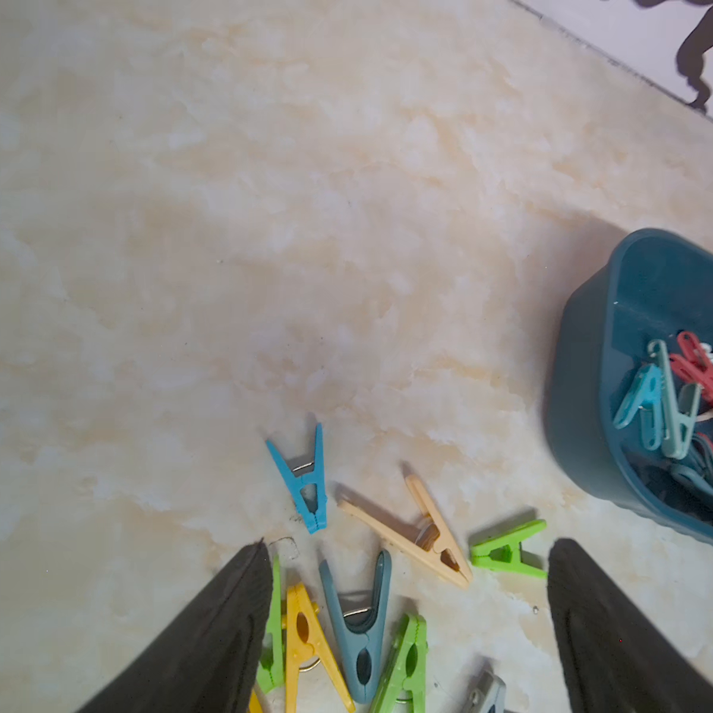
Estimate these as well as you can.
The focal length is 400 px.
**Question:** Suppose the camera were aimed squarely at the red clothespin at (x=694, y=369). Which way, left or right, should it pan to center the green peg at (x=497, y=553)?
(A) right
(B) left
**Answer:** B

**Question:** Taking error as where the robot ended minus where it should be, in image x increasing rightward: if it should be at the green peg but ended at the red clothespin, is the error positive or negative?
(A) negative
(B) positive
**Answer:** B

